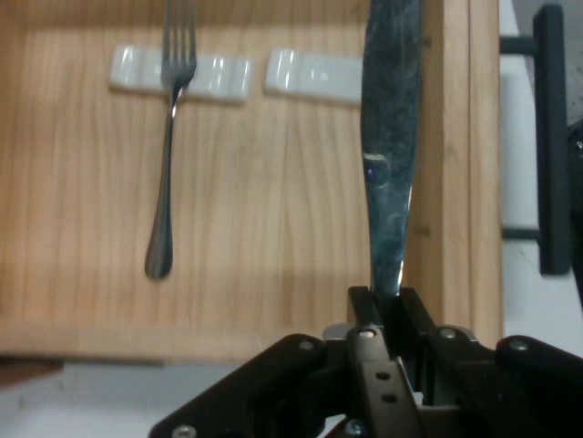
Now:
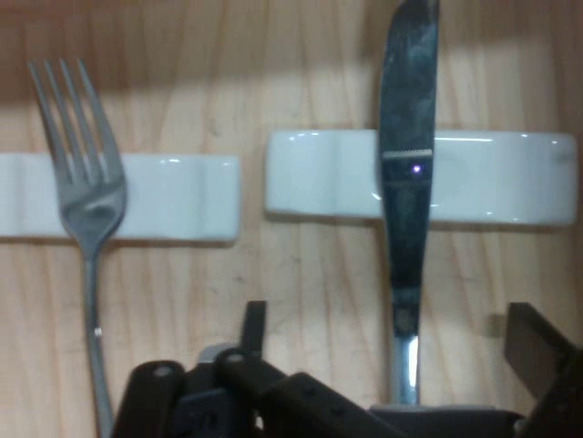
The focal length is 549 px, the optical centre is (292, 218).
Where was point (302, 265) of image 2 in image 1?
[278, 117]
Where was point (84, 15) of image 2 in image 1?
out of view
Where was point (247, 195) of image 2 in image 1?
[254, 81]
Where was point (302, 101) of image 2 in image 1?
[288, 39]
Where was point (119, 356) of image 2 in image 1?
[178, 154]
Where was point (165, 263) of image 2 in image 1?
[208, 110]
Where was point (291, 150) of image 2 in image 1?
[279, 59]
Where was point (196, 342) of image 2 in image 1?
[218, 151]
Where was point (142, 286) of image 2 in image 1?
[195, 121]
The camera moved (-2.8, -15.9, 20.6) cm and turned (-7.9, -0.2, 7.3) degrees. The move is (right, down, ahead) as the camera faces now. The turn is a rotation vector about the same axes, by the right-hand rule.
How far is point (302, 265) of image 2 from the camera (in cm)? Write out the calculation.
In image 1: (278, 117)
Lens distortion: small
Corrected for the turn = (278, 117) rotated by (7.9, 0.2, -7.3) degrees = (261, 39)
Shift in y = 39 - 265 = -226 px
Pixels from centre = 39 - 218 = -179 px
Depth = (focal length · move down - pixels from centre · move ahead) / shift = (549 · (-15.9) - (-179) · 20.6) / (-226) = (-8729.1 - (-3687.4)) / (-226) = -5041.7 / (-226) = 22.3 cm
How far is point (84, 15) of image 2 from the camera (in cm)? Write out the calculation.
In image 1: out of view, so can't triangulate
Depth by eye ≈ 23.4 cm
